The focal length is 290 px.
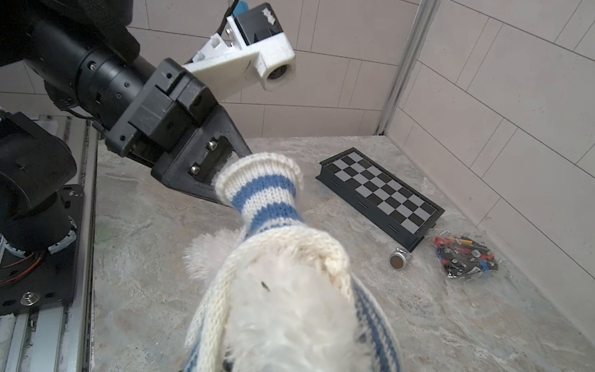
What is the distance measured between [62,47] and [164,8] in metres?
0.433

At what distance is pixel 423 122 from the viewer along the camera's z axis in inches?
30.92

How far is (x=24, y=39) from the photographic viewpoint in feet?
0.734

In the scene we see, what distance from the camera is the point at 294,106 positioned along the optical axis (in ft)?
2.585

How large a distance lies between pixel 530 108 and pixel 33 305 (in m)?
0.822

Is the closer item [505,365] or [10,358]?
[10,358]

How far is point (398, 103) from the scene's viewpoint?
0.865 m

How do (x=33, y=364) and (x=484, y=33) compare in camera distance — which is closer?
(x=33, y=364)

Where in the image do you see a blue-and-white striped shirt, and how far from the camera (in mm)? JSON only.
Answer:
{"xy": [261, 202], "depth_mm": 181}

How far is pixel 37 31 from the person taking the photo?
0.721 ft

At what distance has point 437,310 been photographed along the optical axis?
0.426 metres

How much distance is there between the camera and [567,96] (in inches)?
19.61

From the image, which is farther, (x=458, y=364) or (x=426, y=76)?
(x=426, y=76)

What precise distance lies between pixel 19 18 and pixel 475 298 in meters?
0.618

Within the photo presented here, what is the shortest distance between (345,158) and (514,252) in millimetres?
409

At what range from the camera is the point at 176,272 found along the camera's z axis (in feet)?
1.321

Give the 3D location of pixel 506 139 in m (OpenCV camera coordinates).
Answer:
(0.442, -0.088, 0.588)

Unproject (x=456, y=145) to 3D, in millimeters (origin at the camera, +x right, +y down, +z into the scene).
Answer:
(393, -88, 696)
